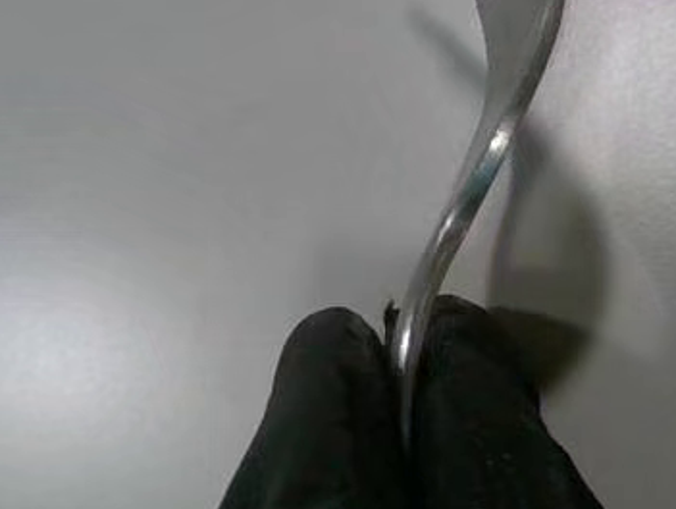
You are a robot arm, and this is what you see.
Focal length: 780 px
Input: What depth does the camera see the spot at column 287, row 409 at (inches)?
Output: 2.7 inches.
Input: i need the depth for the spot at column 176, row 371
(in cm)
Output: 12.6 centimetres.
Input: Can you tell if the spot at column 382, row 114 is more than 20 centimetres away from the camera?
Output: No.
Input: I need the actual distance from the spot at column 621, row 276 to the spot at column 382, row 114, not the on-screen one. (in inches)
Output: 1.5 inches.
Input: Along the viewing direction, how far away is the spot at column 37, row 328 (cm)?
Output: 14.1 centimetres.
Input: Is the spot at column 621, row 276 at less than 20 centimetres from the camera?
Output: Yes.
